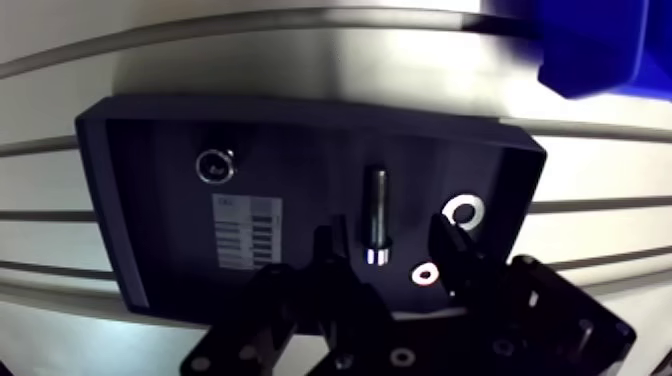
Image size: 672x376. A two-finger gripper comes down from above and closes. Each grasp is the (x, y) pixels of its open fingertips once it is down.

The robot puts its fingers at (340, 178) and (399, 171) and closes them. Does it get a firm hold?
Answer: No

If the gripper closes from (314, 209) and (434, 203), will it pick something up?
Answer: Yes

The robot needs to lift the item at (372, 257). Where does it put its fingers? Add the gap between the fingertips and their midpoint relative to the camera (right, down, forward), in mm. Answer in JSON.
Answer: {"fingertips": [[338, 215], [408, 209]], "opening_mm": 35, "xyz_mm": [26, 10, 189]}

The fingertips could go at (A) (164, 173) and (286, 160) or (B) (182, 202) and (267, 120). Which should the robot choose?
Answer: A

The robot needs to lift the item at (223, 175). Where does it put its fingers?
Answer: [[180, 168], [264, 150]]

